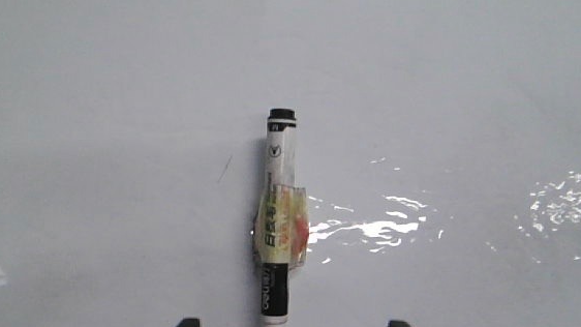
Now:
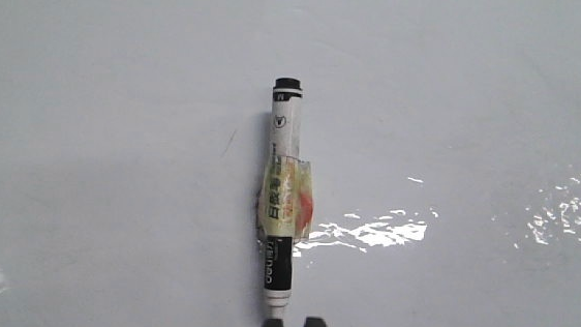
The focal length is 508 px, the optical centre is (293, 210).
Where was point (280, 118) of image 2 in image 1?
[275, 148]
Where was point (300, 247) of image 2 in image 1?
[296, 271]
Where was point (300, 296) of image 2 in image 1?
[295, 320]
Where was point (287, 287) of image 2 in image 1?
[284, 312]
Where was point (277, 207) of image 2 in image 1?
[273, 235]
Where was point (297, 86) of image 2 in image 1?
[291, 116]
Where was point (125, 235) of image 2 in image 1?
[123, 262]
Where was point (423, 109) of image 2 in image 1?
[416, 132]
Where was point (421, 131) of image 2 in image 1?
[414, 155]
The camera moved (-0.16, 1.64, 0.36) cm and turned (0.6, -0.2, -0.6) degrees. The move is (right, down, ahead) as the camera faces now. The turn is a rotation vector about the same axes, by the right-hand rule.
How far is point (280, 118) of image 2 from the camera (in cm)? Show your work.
In image 1: (275, 148)
Lens distortion: small
Corrected for the turn = (275, 148) rotated by (-0.6, 0.2, 0.6) degrees = (277, 153)
Disparity in y = 153 − 118 = 35 px
Pixels from centre = 153 − 210 = -57 px
Depth = (focal length × move down − pixels from centre × move ahead) / disparity = (508 × 1.64 − (-57) × 0.36) / 35 = (833.12 − (-20.52)) / 35 = 853.64 / 35 = 24.4 cm
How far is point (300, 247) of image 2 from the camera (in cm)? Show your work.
In image 1: (296, 271)
Lens distortion: small
Corrected for the turn = (296, 271) rotated by (-0.6, 0.2, 0.6) degrees = (297, 276)
Disparity in y = 276 − 247 = 29 px
Pixels from centre = 276 − 210 = 66 px
Depth = (focal length × move down − pixels from centre × move ahead) / disparity = (508 × 1.64 − 66 × 0.36) / 29 = (833.12 − 23.76) / 29 = 809.36 / 29 = 27.9 cm
